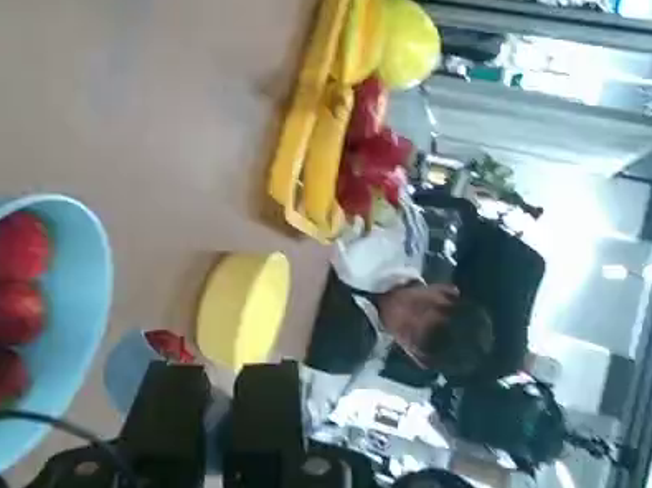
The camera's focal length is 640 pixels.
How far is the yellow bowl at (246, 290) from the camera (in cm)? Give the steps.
Physical size ~ 9.6 cm
Opposite edges: (227, 366), (255, 256)
Size in pixels = sqrt((255 - 227)**2 + (366 - 256)**2) = 114 px
Distance = focal length * physical size / size in pixels = 640 * 9.6 / 114 = 53.9 cm
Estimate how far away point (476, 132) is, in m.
6.598
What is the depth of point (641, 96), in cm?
620.8
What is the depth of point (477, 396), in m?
2.277
